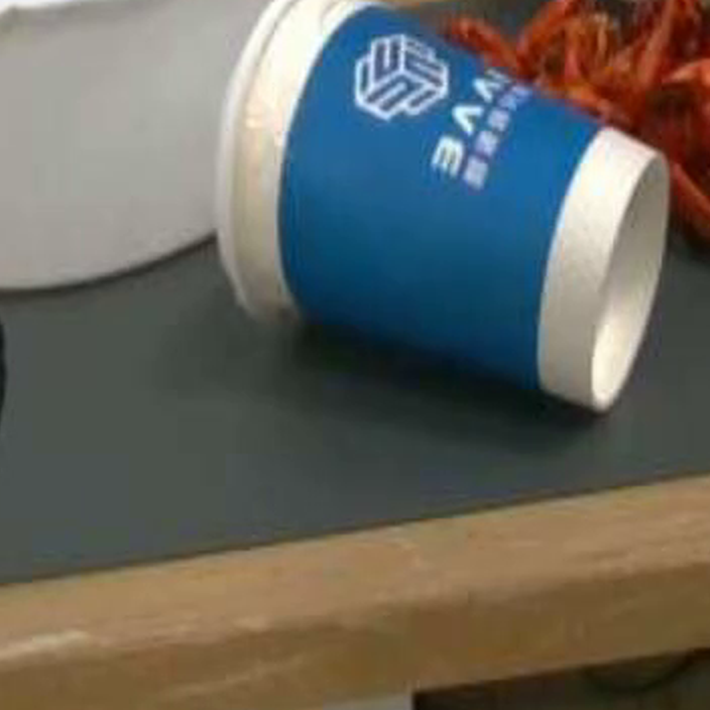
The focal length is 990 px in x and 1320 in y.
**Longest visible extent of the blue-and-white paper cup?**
Maybe 131 mm.

